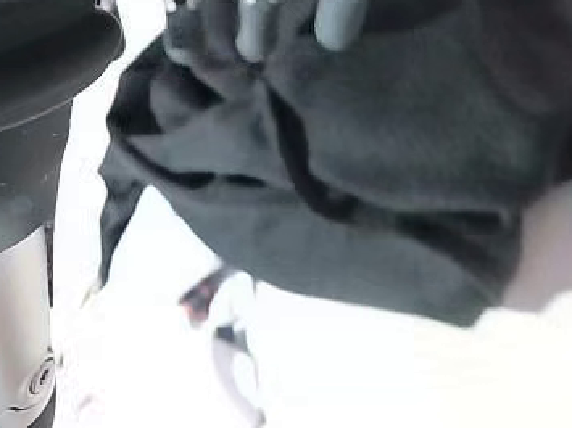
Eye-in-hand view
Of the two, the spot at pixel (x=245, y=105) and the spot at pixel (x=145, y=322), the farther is the spot at pixel (x=145, y=322).
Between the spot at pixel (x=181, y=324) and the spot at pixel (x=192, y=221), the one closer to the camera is the spot at pixel (x=192, y=221).
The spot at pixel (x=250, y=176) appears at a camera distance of 10.7 inches.
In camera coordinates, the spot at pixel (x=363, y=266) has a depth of 10.5 inches.
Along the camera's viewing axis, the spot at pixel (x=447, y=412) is 11.9 inches out.
